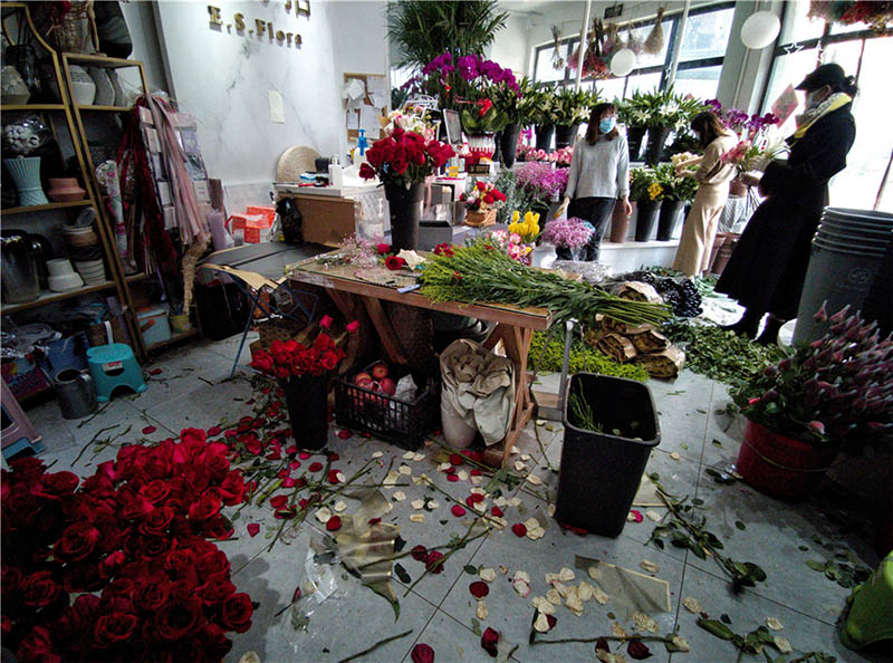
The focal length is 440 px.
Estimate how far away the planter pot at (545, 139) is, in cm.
449.6
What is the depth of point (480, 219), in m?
3.000
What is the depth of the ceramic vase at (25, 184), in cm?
233.0
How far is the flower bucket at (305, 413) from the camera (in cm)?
207.6
